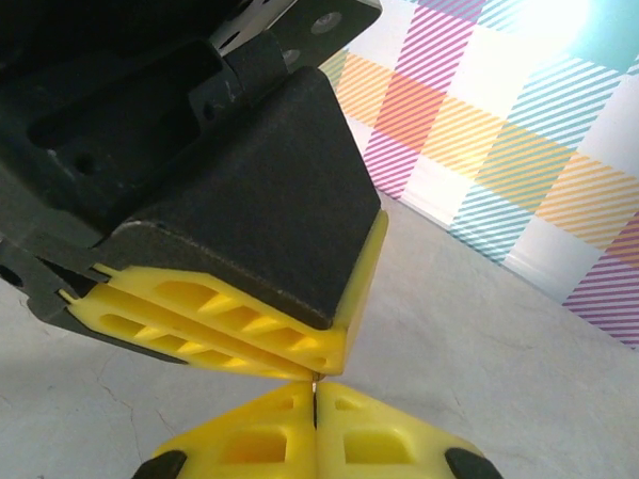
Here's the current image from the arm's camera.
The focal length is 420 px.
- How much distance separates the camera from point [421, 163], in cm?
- 62.0 cm.
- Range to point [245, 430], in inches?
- 2.8 in.
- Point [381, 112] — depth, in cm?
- 64.1 cm.
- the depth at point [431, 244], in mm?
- 565 mm.
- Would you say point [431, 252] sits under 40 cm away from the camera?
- No.
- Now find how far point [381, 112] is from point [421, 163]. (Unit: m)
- 0.101 m.
